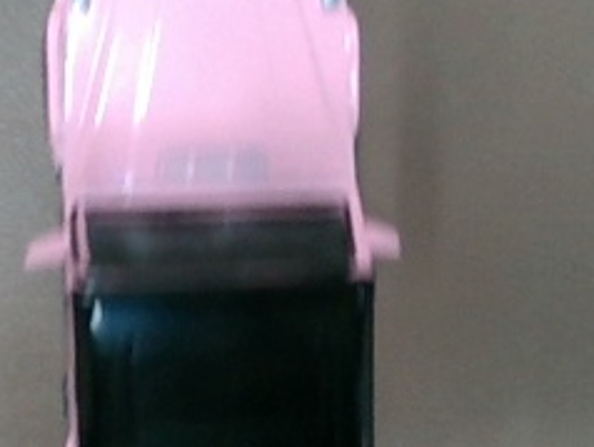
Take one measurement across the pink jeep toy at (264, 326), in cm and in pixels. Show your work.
Actual span ≈ 3.9 cm
Edge pixels: (73, 347), (370, 315)
Span in pixels = √((370 − 73)² + (347 − 315)²) = 299 px
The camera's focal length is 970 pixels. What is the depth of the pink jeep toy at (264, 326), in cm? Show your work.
Depth = focal length × actual span / span in pixels = 970 × 3.9 / 299 = 12.7 cm
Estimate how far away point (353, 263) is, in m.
0.12
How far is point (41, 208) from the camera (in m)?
0.18
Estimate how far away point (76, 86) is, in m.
0.15
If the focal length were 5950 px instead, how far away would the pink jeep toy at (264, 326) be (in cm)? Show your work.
Depth = focal length × actual span / span in pixels = 5950 × 3.9 / 299 = 77.6 cm
